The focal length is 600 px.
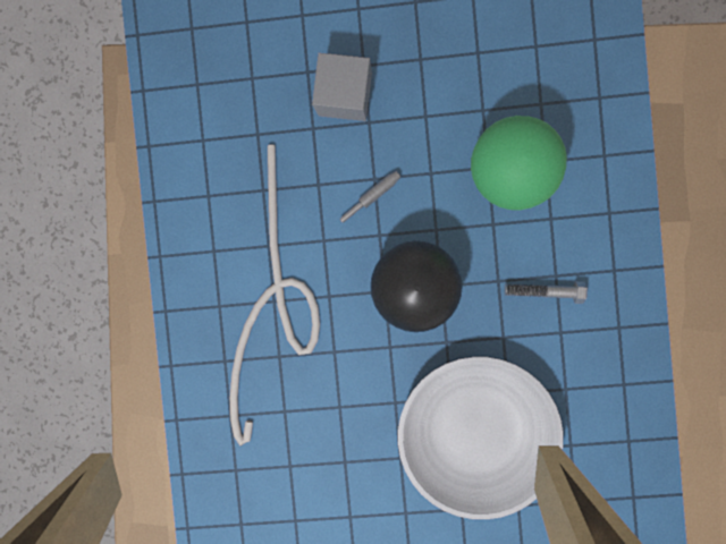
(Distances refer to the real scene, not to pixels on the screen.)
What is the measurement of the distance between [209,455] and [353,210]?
19.4 cm

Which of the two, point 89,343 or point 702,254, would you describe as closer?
point 702,254

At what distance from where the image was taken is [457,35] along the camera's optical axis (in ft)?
1.301

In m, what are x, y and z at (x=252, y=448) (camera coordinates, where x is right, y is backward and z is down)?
(-0.075, -0.412, 0.120)

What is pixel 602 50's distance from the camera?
0.391 meters

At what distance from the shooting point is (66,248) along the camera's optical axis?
103.8cm

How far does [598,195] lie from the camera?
39.4 cm

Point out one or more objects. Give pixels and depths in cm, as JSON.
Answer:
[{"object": "cube", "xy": [342, 86], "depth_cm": 37.0}, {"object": "bowl", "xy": [477, 436], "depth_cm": 39.9}, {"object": "ball", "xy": [416, 286], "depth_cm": 34.6}, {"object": "plug", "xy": [373, 194], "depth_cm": 39.4}, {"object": "bolt", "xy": [549, 291], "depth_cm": 38.8}]

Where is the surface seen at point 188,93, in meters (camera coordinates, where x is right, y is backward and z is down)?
(-0.118, -0.408, -0.121)

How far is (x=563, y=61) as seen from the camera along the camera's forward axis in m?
0.393

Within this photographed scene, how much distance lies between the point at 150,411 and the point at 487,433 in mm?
229

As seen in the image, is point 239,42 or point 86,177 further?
point 86,177

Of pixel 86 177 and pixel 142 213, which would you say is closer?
pixel 142 213

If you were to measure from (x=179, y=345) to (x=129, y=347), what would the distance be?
35mm

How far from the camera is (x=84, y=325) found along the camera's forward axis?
1.040 meters

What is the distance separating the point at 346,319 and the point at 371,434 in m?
0.080

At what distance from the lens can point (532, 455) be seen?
0.391m

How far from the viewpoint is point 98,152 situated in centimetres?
103.0
